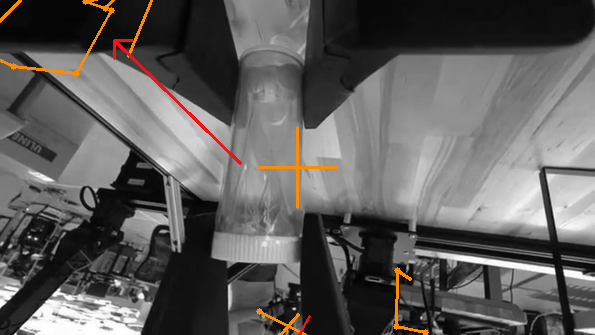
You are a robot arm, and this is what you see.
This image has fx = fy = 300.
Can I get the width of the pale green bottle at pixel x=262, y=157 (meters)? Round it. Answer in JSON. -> {"result_m": 0.02}
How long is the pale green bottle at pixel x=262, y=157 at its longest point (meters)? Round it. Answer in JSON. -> {"result_m": 0.06}
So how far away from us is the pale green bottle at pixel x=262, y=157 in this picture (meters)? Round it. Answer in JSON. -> {"result_m": 0.09}
